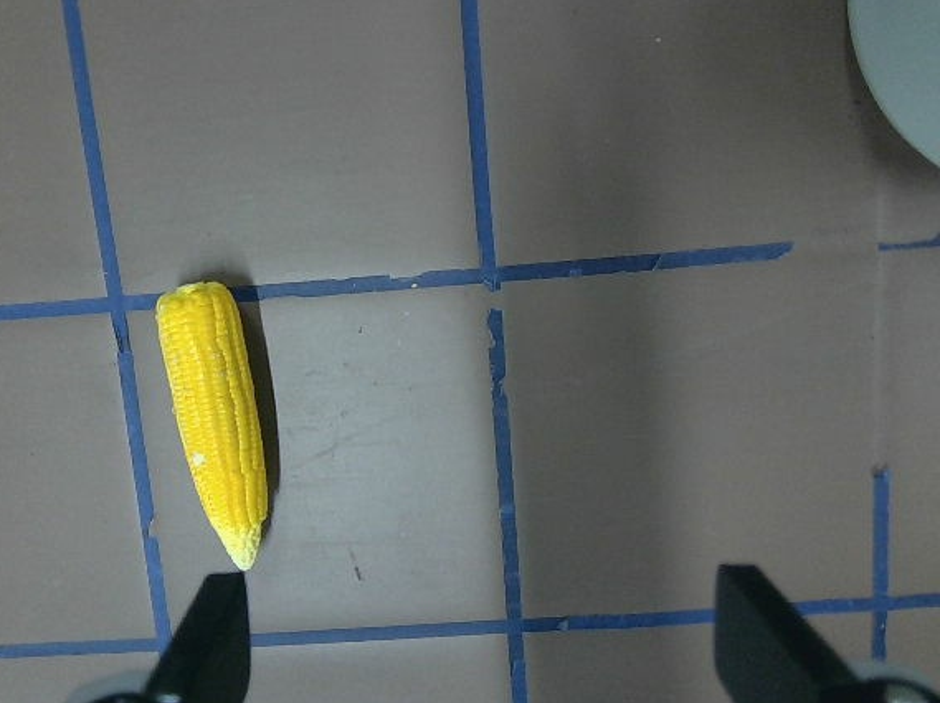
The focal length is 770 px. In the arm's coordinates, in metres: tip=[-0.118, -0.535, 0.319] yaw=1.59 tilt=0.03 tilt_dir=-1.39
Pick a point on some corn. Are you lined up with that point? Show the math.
Corn: pixel (200, 327)
Spot straight below the gripper: (456, 340)
Error right in the image ≈ -0.153 m
Error up in the image ≈ 0.017 m
Image right, in the arm's axes = (cos(yaw), sin(yaw)) = (cos(1.59), sin(1.59)) = (-0.019, 1.000)
Image up, in the arm's axes = (-sin(yaw), cos(yaw)) = (-1.000, -0.019)
Move = error right × image right + error up × image up = -0.153 × (-0.019, 1.000) + 0.017 × (-1.000, -0.019) = (-0.014, -0.153) m
New position = tip + move = (-0.118, -0.535) + (-0.014, -0.153) = (-0.132, -0.688) m
Distance to move = √((-0.014)² + (-0.153)²) = 0.154 m
Lined up (within 0.02 m)? 0.154 ≥ 0.02, so no
